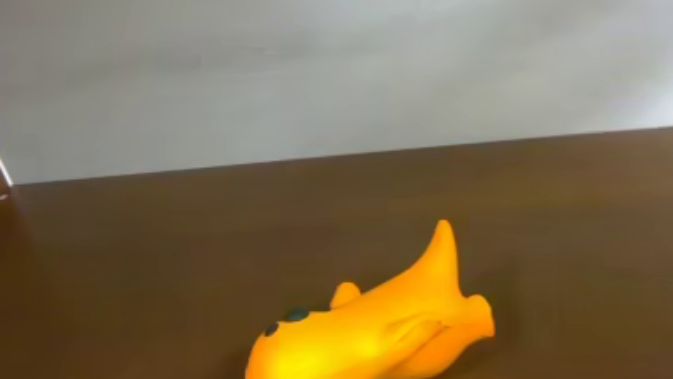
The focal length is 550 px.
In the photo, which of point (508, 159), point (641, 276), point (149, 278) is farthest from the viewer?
point (508, 159)

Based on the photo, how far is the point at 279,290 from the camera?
42.6cm

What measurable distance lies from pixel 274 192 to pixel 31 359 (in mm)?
265

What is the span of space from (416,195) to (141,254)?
0.261 meters

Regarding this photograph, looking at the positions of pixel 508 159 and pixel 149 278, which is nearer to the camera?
pixel 149 278

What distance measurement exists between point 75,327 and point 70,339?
0.045ft

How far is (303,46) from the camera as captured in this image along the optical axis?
1.965 ft

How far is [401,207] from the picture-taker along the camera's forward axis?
1.676 ft

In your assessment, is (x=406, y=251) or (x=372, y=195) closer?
(x=406, y=251)

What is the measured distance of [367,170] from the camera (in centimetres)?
59.8

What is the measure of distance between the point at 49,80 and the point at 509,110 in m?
0.524

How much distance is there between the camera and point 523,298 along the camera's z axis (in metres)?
0.364

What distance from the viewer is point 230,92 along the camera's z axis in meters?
0.637

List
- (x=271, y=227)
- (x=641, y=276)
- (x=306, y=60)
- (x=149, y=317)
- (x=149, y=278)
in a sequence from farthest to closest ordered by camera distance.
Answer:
(x=306, y=60) > (x=271, y=227) > (x=149, y=278) > (x=149, y=317) > (x=641, y=276)

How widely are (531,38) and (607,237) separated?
0.791 ft

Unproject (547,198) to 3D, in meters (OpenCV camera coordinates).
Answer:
(0.189, 0.008, 0.476)

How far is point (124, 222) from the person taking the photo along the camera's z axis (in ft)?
1.924

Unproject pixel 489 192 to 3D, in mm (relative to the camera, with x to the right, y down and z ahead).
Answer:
(144, 2, 504)

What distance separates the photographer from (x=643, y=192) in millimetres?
456

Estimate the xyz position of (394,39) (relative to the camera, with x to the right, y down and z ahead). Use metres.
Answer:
(0.062, -0.155, 0.579)

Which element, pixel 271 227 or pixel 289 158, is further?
pixel 289 158

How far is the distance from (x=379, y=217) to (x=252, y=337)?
17.0 centimetres

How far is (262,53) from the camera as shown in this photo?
0.611 meters
